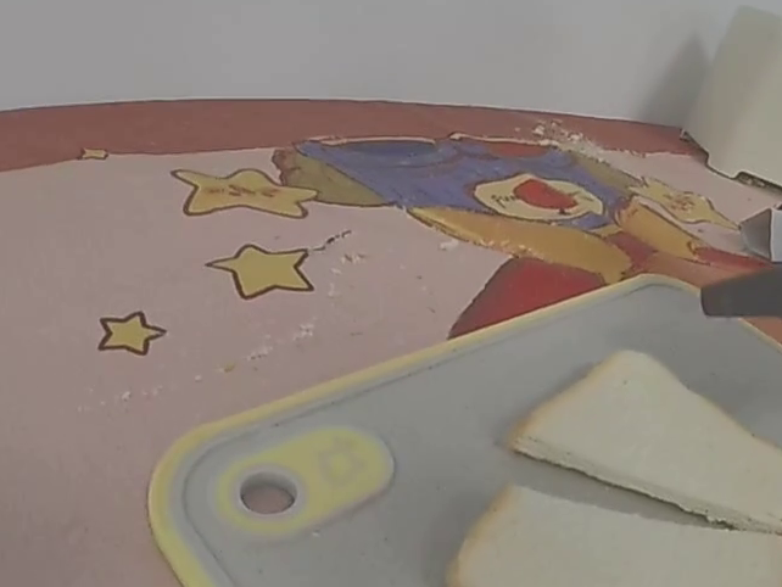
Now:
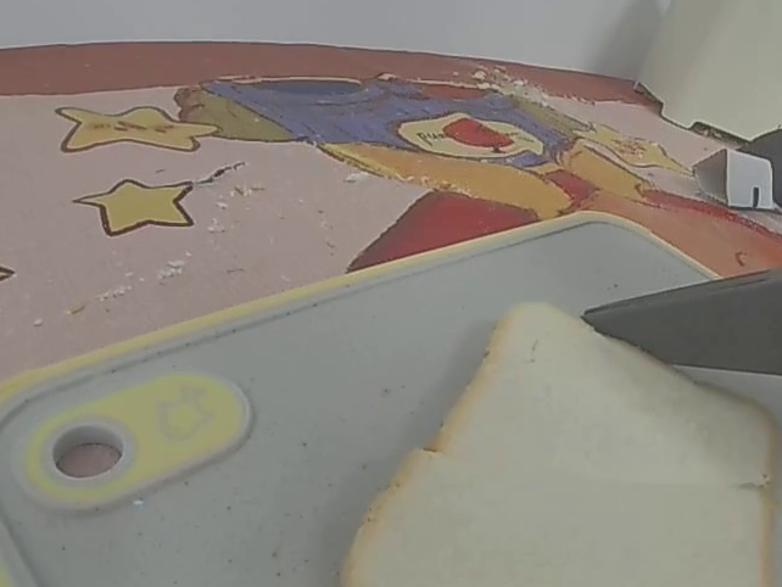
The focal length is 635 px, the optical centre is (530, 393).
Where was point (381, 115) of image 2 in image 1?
[457, 176]
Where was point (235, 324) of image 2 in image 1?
[368, 384]
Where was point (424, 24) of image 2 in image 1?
[487, 81]
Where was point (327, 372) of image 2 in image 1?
[448, 427]
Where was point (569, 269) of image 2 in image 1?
[633, 330]
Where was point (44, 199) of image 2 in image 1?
[179, 261]
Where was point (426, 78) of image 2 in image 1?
[492, 135]
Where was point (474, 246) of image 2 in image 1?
[555, 311]
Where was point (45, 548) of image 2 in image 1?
[245, 571]
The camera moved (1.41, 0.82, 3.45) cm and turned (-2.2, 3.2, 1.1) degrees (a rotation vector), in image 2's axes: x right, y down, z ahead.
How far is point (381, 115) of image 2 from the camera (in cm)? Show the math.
Same point in image 1: (457, 176)
Lens distortion: too large to triangulate
Depth by eye: about 31.3 cm
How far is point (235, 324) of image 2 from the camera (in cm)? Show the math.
Same point in image 1: (368, 384)
Lens distortion: too large to triangulate
Depth by eye: about 14.8 cm
